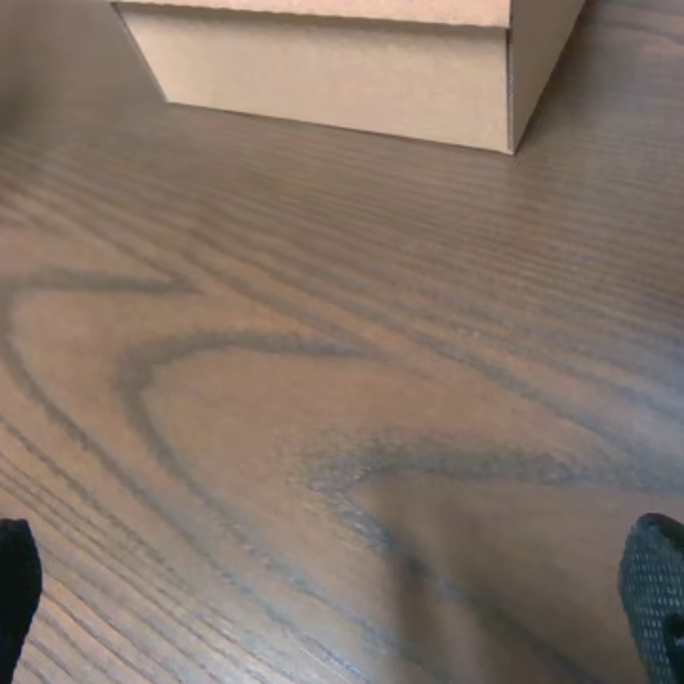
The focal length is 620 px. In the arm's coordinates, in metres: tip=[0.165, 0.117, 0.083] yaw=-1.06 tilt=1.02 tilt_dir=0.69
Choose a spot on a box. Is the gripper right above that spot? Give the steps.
Box: at (426, 69)
Going straight down, the gripper lands at: (415, 640)
Offset right in the image ≈ 0.024 m
Offset up in the image ≈ 0.187 m
Image right, in the arm's axes = (cos(yaw), sin(yaw)) = (cos(-1.06), sin(-1.06)) = (0.489, -0.872)
Image up, in the arm's axes = (-sin(yaw), cos(yaw)) = (0.872, 0.489)
Move = offset right × image right + offset up × image up = 0.024 × (0.489, -0.872) + 0.187 × (0.872, 0.489) = (0.175, 0.071) m
Target = tip + move = (0.165, 0.117) + (0.175, 0.071) = (0.340, 0.188) m
Length of the move = √(0.175² + 0.071²) = 0.189 m
Lined up (within 0.02 m)? 0.189 ≥ 0.02, so no
